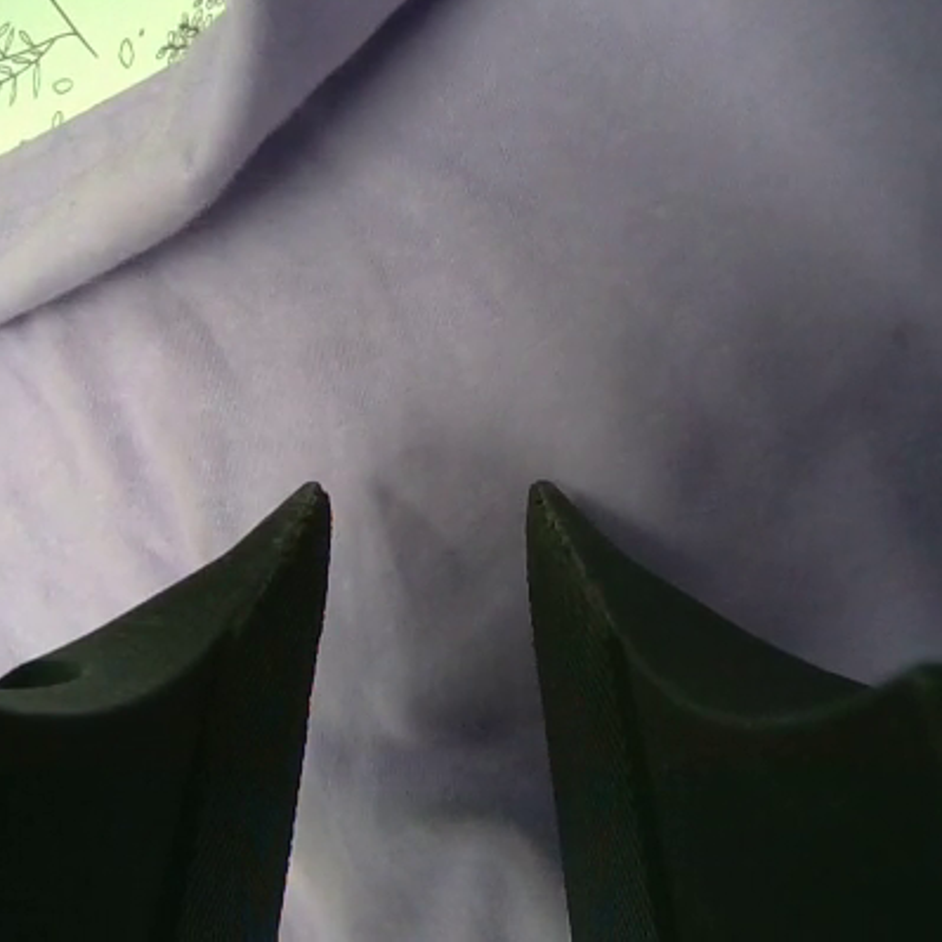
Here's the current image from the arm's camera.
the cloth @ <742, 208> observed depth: 6 inches
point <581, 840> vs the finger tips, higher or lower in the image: lower
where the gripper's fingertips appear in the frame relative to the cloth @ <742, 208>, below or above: below
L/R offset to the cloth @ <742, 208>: 2 inches to the right
